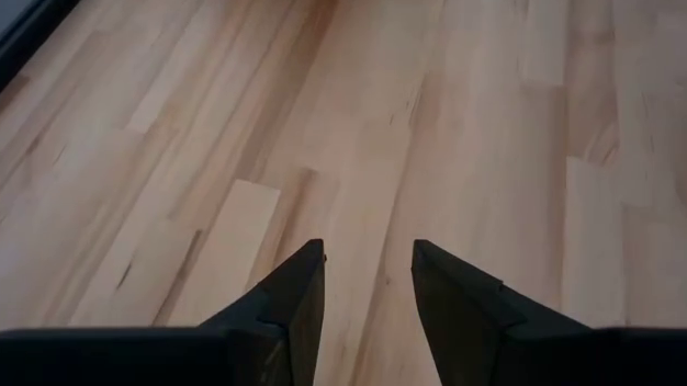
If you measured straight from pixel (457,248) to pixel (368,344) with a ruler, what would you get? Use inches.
4.0
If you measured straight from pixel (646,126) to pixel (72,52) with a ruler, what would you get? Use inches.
22.5
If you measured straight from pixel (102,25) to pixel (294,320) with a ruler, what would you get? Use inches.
17.7
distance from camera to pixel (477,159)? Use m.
0.314
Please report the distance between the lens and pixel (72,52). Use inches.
14.3
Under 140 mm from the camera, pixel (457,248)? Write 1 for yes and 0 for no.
0
